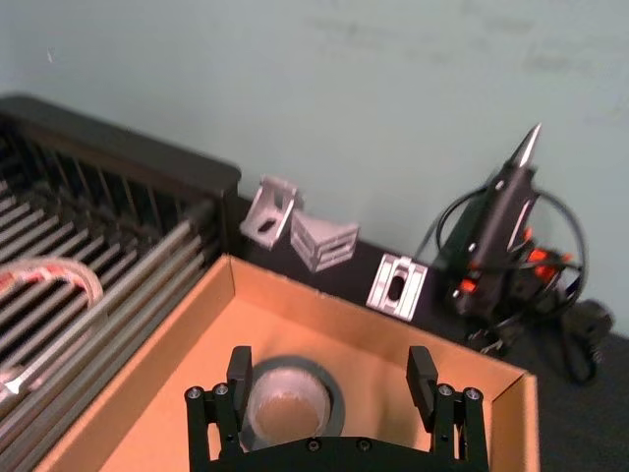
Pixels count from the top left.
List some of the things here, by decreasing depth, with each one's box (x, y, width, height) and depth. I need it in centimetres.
1. silver metal bracket: [240, 176, 63, 74]; 34.6 cm
2. silver metal bracket: [291, 209, 69, 62]; 29.2 cm
3. silver metal bracket: [367, 254, 61, 68]; 28.7 cm
4. cardboard box: [37, 256, 503, 216]; 21.4 cm

